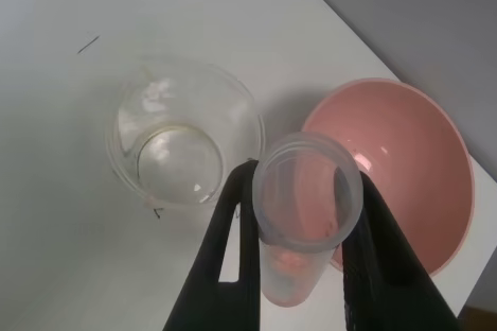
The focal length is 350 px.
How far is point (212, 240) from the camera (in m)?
0.092
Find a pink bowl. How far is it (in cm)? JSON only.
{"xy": [378, 116], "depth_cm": 28.1}
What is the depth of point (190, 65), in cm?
28.5
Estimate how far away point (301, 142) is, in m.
0.105
